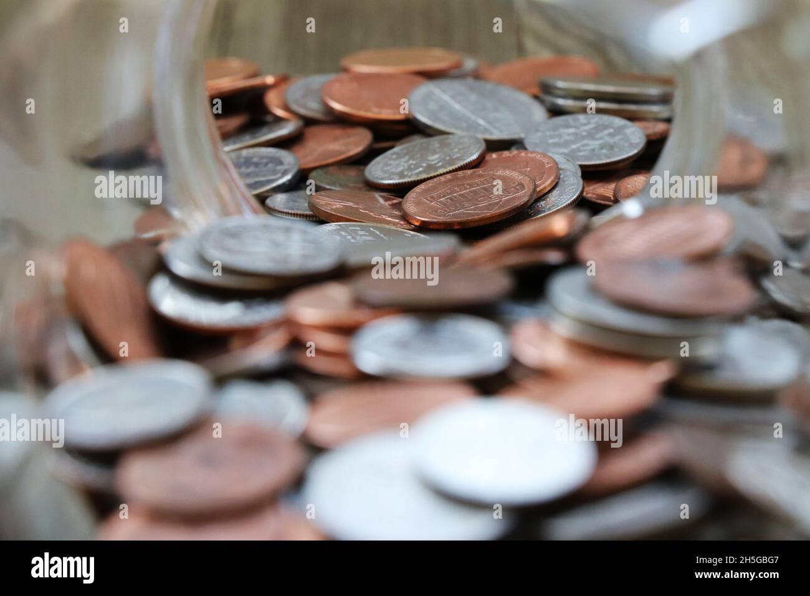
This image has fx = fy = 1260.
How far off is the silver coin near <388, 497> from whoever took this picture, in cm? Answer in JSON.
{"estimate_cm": 12.5}
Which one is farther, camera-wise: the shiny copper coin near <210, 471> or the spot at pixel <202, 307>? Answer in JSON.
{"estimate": "spot at pixel <202, 307>"}
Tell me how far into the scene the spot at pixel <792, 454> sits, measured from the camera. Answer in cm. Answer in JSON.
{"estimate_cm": 13.2}
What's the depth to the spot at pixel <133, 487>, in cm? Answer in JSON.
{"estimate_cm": 12.1}
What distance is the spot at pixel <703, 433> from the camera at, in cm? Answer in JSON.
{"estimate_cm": 13.2}
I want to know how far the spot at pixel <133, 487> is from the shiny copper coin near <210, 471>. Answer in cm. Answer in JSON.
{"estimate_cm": 0.8}
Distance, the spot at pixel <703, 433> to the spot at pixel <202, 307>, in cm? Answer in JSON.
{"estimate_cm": 6.3}
